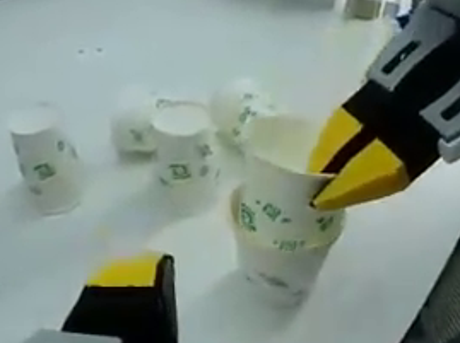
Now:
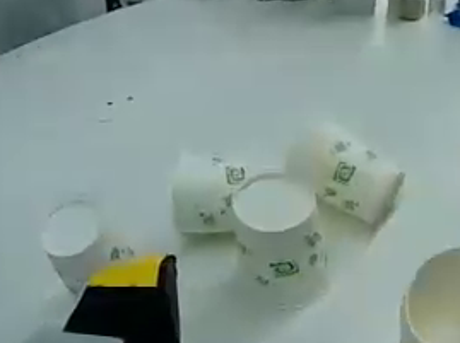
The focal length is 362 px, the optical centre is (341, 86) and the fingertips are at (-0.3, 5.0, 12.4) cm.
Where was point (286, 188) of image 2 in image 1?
[194, 111]
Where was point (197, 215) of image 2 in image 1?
[130, 133]
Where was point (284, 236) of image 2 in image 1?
[182, 142]
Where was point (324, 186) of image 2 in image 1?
[232, 126]
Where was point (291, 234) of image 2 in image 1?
[187, 142]
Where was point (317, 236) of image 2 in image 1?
[208, 149]
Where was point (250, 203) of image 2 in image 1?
[165, 117]
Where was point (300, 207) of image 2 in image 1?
[199, 123]
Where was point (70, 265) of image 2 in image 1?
[27, 142]
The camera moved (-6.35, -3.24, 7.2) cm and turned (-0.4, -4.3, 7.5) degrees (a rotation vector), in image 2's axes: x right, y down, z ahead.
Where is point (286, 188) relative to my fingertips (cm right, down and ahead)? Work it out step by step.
Match in image 1: (194, 111)
Lens distortion: small
With the camera's turn undone = (194, 111) rotated by (0.4, 4.3, -7.5) degrees = (229, 125)
Parallax in y = 125 − 188 = -63 px
Pixels from centre = 125 − 86 = 39 px
Depth = (focal length × move down − pixels from centre × move ahead) / parallax = (362 × (-3.24) − 39 × 7.2) / (-63) = (-1172.88 − 280.8) / (-63) = -1453.68 / (-63) = 23.1 cm
Right of the camera ≈ -3.6 cm
Down from the camera ≈ 6.7 cm
From the fingertips = (right, down, depth) − fingertips = (-3.6, 6.7, 23.1) − (-0.3, 5.0, 12.4) = (-3.3, 1.7, 10.7) cm
Between the fingers? no
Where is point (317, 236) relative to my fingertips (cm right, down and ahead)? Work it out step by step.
Match in image 1: (208, 149)
Lens distortion: large, but it has little effect on this depth
With the camera's turn undone = (208, 149) rotated by (0.4, 4.3, -7.5) degrees = (247, 160)
Parallax in y = 160 − 236 = -76 px
Pixels from centre = 160 − 86 = 74 px
Depth = (focal length × move down − pixels from centre × move ahead) / parallax = (362 × (-3.24) − 74 × 7.2) / (-76) = (-1172.88 − 532.8) / (-76) = -1705.68 / (-76) = 22.4 cm
Right of the camera ≈ -1.6 cm
Down from the camera ≈ 9.9 cm
From the fingertips = (right, down, depth) − fingertips = (-1.6, 9.9, 22.4) − (-0.3, 5.0, 12.4) = (-1.3, 4.9, 10.0) cm
Between the fingers? no
